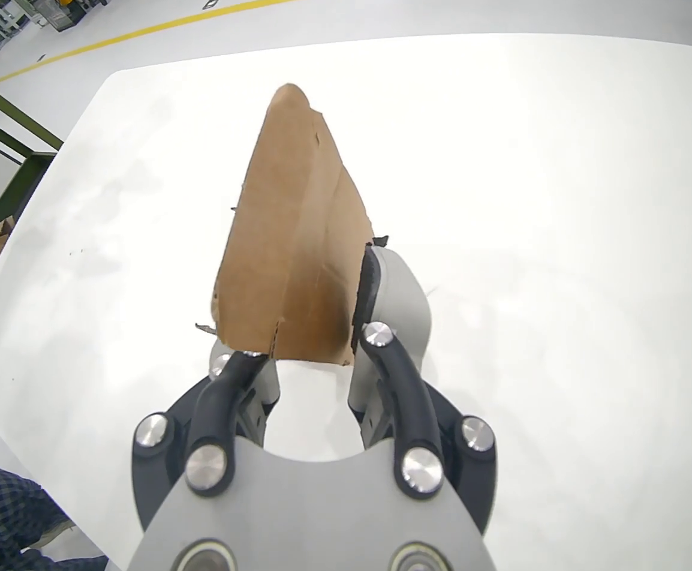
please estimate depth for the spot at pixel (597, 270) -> It's about 8.0 in away.
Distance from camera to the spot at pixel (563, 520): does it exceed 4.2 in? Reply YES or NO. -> YES
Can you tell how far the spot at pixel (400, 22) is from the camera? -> It's roughly 46.9 in from the lens.
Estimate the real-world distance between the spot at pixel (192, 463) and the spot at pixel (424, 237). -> The distance is about 8.8 in.
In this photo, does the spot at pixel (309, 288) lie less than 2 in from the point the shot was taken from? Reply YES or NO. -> NO
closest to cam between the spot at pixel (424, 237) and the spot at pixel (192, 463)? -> Looks like the spot at pixel (192, 463).
